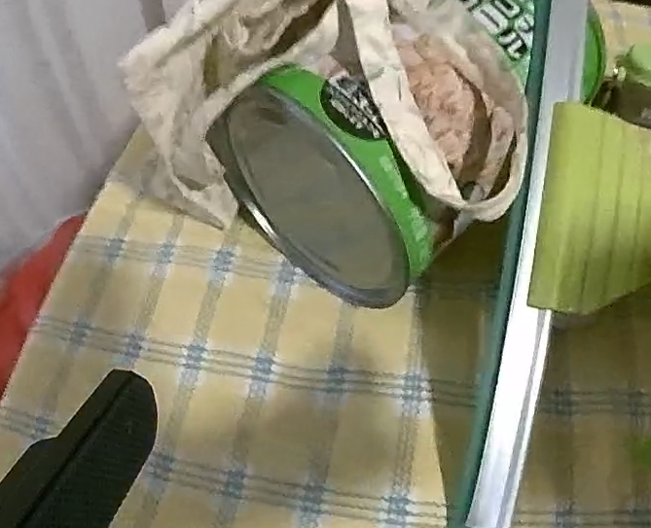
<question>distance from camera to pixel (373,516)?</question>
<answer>approx. 19.5 cm</answer>
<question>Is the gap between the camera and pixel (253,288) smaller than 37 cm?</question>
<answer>yes</answer>
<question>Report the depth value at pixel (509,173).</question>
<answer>approx. 17.9 cm</answer>
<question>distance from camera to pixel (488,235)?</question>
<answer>approx. 25.8 cm</answer>
